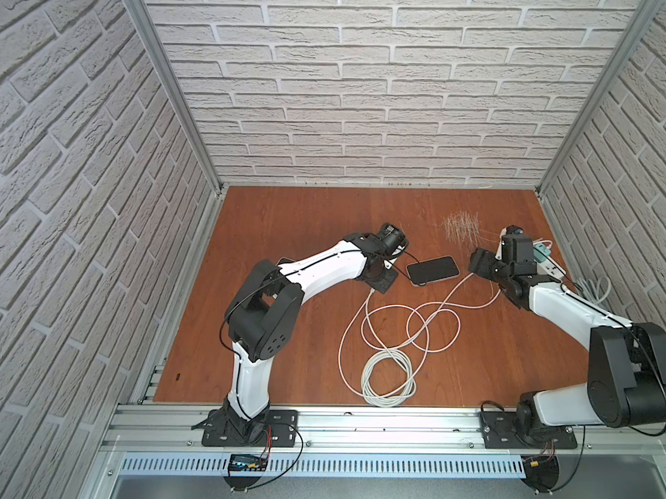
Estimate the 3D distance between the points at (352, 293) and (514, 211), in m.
0.632
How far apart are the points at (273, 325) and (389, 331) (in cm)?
47.4
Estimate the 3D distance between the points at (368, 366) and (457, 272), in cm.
37.2
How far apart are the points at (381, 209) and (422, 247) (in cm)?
19.9
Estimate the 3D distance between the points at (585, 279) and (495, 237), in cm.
28.4
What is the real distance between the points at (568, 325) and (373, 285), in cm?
41.5
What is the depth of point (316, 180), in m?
1.262
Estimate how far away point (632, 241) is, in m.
0.855
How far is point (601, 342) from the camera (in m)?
0.453
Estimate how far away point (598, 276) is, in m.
0.987
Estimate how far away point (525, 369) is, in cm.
84.3
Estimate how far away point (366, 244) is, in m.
0.686
